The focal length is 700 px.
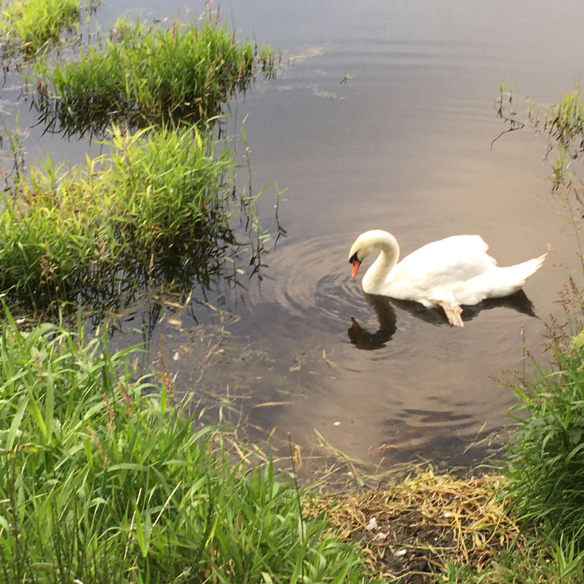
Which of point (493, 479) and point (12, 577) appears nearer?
point (12, 577)

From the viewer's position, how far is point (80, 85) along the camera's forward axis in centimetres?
836

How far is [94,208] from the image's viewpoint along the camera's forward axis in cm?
556

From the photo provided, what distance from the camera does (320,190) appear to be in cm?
701

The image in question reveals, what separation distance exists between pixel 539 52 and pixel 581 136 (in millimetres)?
2626

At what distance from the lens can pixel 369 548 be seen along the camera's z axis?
3.27 m

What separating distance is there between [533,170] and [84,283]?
15.0ft

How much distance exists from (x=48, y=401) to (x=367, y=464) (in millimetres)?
1902

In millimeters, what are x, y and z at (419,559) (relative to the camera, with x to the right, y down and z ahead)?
(581, 1217, 3178)

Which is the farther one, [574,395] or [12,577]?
[574,395]

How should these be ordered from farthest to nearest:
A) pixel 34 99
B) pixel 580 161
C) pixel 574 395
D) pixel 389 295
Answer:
pixel 34 99 > pixel 580 161 > pixel 389 295 > pixel 574 395

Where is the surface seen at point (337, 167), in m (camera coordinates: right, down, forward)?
(0.47, -1.31, 7.37)

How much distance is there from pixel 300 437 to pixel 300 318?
1.35 metres

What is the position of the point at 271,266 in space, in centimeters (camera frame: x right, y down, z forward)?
(-18, -22, 597)

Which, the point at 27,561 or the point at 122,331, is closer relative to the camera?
the point at 27,561

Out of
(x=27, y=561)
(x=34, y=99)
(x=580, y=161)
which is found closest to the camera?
(x=27, y=561)

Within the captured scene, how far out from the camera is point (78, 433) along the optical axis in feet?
8.96

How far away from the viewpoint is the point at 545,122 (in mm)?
7895

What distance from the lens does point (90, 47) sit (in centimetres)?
867

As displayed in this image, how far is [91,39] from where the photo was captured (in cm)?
1034

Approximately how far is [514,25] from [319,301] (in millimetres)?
7166

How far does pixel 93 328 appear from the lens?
5.13 m

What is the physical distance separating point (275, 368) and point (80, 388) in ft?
5.51
